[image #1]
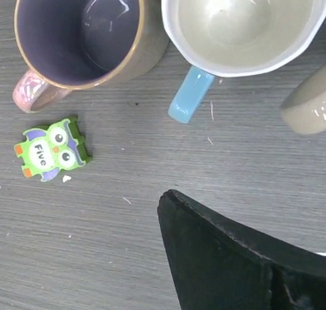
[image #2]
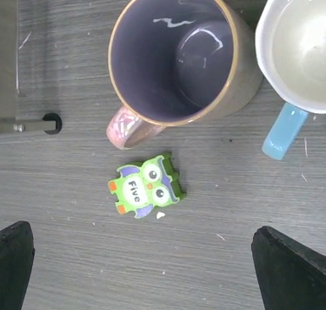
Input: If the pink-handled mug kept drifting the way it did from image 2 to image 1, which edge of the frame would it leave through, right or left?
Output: left
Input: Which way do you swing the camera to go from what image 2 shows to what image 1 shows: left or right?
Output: right
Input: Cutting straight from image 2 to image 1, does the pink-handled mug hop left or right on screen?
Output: left
